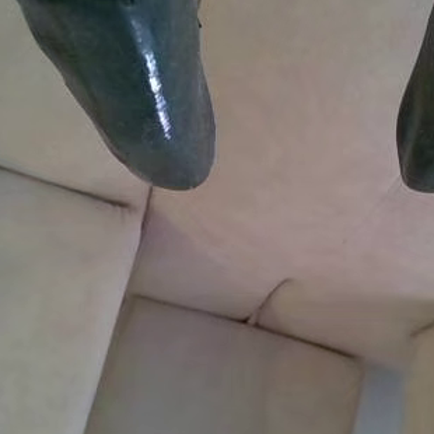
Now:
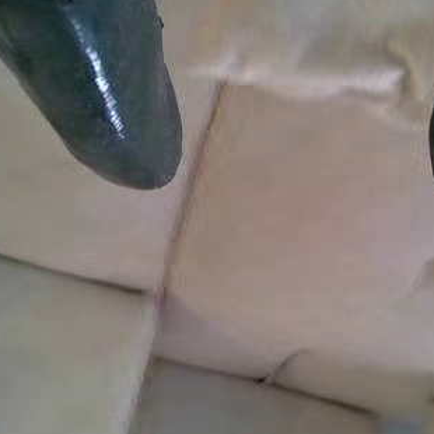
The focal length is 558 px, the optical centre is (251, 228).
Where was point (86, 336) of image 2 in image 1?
[68, 246]
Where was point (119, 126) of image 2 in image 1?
on the gripper
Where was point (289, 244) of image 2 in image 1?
[281, 129]
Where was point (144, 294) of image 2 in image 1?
[128, 207]
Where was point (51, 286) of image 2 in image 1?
[33, 194]
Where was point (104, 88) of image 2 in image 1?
on the gripper
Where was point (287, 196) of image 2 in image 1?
[283, 62]
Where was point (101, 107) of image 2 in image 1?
on the gripper
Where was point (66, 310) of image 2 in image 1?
[48, 218]
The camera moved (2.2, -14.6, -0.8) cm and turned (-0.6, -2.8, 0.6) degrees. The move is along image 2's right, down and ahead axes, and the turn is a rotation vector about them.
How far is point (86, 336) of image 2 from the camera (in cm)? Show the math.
In image 1: (68, 246)
Lens distortion: small
Corrected for the turn = (68, 246) rotated by (0.6, 2.8, -0.6) degrees = (98, 242)
Shift in y = 242 − 336 = -94 px
Pixels from centre = 242 − 228 = 14 px
Depth = (focal length × move down − pixels from centre × move ahead) ÷ shift = (558 × (-14.6) − 14 × (-0.8)) ÷ (-94) = (-8146.8 − (-11.2)) ÷ (-94) = -8135.6 ÷ (-94) = 86.5 cm
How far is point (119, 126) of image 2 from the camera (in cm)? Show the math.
In image 1: it moves with the camera, so can't triangulate
Estimated depth ≈ 7.3 cm
